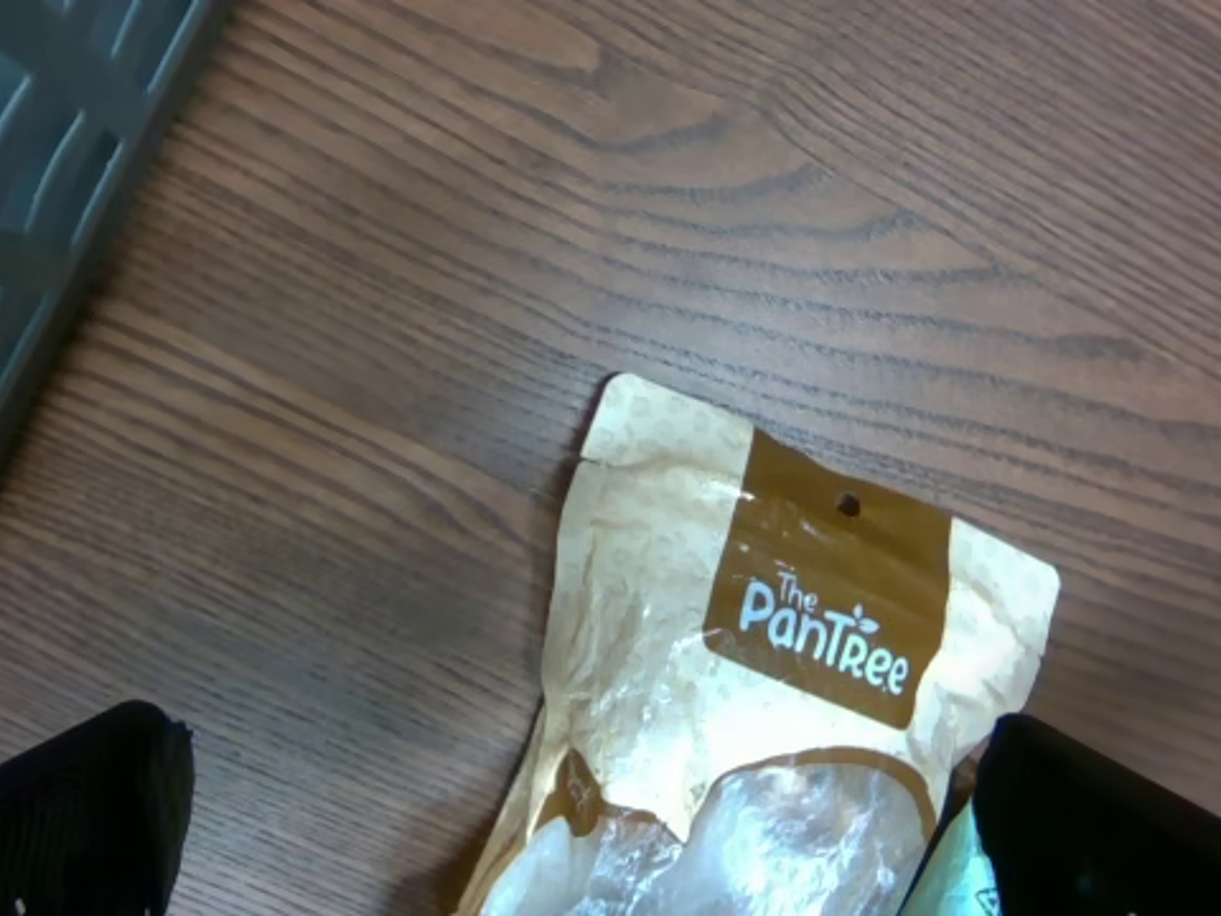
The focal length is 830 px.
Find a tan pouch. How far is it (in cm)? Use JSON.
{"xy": [800, 624], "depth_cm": 21.6}
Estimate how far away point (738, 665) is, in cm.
21.2
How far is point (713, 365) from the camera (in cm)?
23.8
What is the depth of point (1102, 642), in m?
0.258
